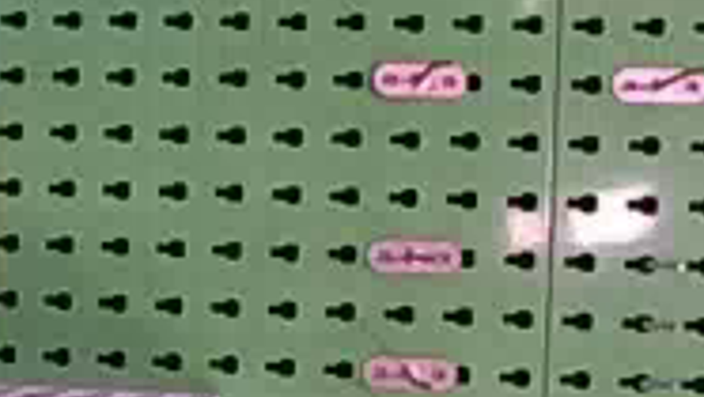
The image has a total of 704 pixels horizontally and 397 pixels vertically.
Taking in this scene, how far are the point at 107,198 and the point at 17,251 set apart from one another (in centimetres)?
9.6

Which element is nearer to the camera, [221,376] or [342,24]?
[221,376]

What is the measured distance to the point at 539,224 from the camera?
2.319ft

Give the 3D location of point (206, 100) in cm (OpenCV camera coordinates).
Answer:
(-12.8, -8.4, 70.6)

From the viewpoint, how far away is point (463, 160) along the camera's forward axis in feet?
2.325

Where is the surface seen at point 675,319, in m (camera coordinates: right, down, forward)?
(0.266, 0.102, 0.704)

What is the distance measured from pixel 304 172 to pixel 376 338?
0.508ft

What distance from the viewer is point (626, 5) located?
28.37 inches

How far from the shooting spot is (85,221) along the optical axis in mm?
696

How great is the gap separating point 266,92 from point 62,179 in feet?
0.637

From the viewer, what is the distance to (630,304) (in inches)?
27.75

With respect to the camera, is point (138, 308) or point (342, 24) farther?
point (342, 24)

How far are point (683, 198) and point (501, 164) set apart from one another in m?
0.151

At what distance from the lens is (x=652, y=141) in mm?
741

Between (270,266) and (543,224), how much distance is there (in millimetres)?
232

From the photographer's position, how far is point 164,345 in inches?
27.20

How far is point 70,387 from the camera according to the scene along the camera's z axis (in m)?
0.684

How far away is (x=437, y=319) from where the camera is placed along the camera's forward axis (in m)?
0.699

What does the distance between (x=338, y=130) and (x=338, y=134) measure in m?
0.032

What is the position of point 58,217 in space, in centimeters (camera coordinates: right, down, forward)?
(-25.8, 1.6, 69.6)
